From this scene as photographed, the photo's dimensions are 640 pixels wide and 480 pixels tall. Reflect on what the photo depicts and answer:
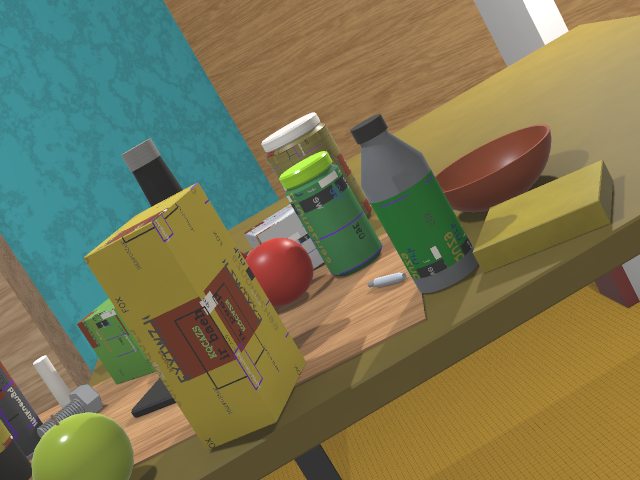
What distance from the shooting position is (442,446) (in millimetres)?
2572

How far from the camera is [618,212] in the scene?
0.75m

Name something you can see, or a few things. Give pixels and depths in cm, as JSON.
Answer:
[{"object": "bowl", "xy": [502, 179], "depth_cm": 89.4}, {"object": "box", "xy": [545, 217], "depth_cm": 76.1}]

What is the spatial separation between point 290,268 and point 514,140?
27.7 cm

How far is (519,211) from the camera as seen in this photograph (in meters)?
0.81

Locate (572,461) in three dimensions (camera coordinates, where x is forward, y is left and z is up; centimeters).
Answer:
(218.0, -58.9, -51.7)

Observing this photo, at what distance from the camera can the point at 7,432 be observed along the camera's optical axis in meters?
0.94

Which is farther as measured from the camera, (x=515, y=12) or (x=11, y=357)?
(x=11, y=357)

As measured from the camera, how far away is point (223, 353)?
0.71 metres

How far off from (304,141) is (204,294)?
48.6cm

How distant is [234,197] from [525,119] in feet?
11.85

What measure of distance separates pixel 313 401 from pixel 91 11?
402.8cm

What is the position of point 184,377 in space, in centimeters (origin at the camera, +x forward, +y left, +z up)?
(72.3, 10.5, -10.6)

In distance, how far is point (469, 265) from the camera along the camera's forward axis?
799 millimetres

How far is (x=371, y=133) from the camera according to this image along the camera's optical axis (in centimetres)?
78.0

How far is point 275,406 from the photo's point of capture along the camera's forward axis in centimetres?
72.7

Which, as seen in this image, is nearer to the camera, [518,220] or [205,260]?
[205,260]

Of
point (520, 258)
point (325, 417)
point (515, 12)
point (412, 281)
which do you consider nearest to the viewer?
point (325, 417)
